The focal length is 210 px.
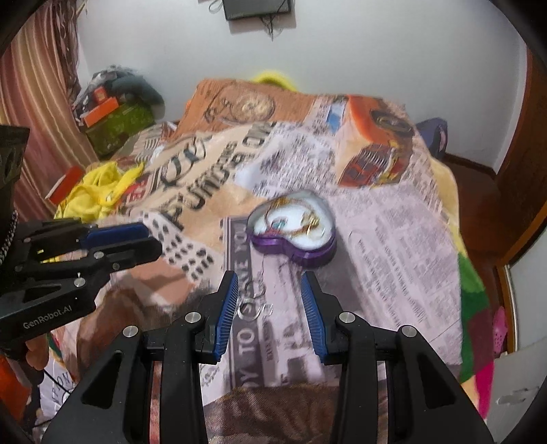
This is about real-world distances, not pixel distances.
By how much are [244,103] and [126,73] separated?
139.9 cm

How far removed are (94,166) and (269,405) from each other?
1.198m

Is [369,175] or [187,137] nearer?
[369,175]

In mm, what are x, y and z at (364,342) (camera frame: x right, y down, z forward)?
(35, 42, 63)

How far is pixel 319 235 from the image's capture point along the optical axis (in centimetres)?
22.7

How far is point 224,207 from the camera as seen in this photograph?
29.1 centimetres

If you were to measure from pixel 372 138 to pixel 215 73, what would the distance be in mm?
1258

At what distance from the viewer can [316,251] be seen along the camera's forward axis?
0.674 ft

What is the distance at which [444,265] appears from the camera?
19.4 cm

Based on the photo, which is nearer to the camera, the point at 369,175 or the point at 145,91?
the point at 369,175

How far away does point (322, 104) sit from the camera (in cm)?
65.0

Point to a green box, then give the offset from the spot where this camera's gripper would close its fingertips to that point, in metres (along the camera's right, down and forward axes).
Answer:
(116, 126), offset (-1.099, -0.765, 0.992)

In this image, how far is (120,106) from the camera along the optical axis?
109.5cm

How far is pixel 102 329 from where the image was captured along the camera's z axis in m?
0.155

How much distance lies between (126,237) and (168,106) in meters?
1.756

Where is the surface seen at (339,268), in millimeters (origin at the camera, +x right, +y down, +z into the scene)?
(79, 46, 217)

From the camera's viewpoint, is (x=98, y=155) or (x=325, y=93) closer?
(x=325, y=93)

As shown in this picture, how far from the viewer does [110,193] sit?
1.594 feet
